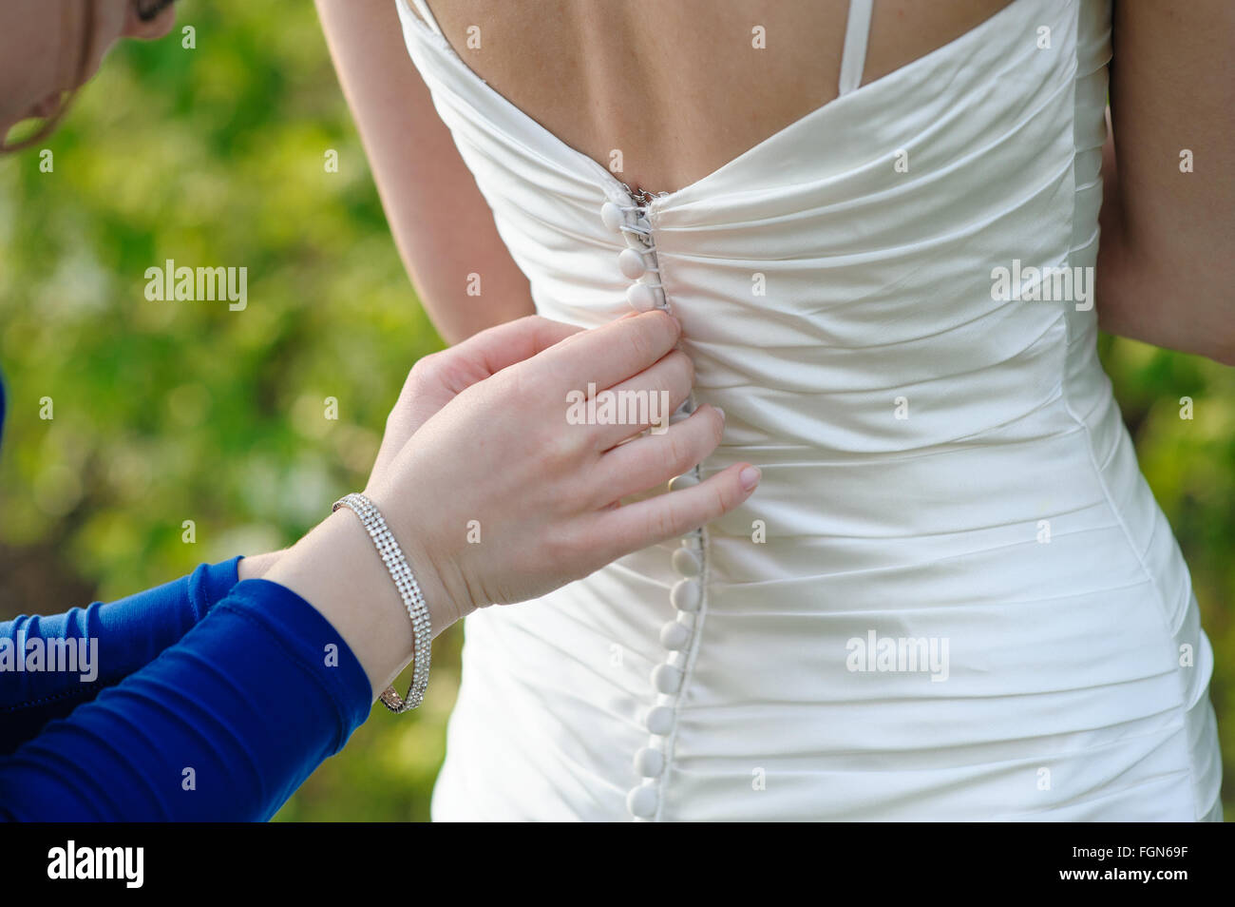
In camera coordinates, the spot at pixel 945,0 has a depth of 61.3 cm.
In the real scene, the spot at pixel 776,97 and the rhinestone bracelet @ 408,600 are separated by 22.1 cm, point to point.
In the real scene, the spot at pixel 1025,701 and the spot at pixel 945,0 are separated by 26.3 cm, point to point.
The z-distance from the camera to the rhinestone bracelet @ 408,600 is 62.4 cm.
The distance between the camera and the spot at pixel 1025,701 comes out to 68.3 cm.
Measured from the camera, the spot at pixel 804,56 is 62.5 cm away.
